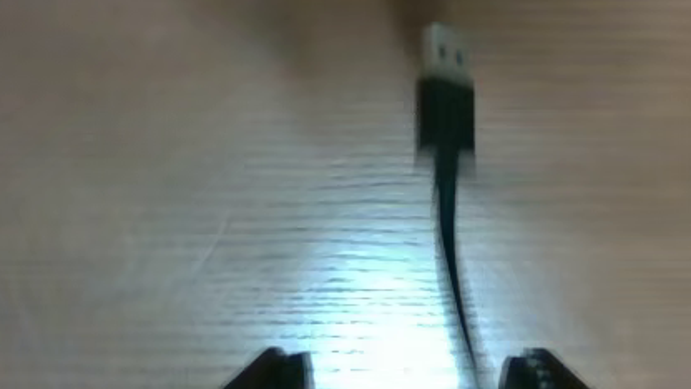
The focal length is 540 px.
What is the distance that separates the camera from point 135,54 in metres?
0.16

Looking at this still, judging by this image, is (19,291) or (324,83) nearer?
(324,83)

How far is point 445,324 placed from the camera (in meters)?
0.18

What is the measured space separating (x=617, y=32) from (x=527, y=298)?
91 mm

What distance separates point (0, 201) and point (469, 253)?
0.15m

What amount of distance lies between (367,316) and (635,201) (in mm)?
98

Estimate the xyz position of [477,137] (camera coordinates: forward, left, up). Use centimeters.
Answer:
(16.5, -4.1, 1.8)

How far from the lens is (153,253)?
0.588 ft

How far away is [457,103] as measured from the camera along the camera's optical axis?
0.534 ft

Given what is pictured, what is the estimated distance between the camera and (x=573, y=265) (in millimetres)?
177

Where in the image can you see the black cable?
[447, 248]

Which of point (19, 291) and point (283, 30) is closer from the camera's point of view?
point (283, 30)

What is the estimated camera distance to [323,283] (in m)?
0.18

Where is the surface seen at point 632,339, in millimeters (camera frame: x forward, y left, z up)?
(184, -103, -53)

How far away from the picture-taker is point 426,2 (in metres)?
0.15

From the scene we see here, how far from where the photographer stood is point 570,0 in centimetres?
15.3

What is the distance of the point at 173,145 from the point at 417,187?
0.248ft
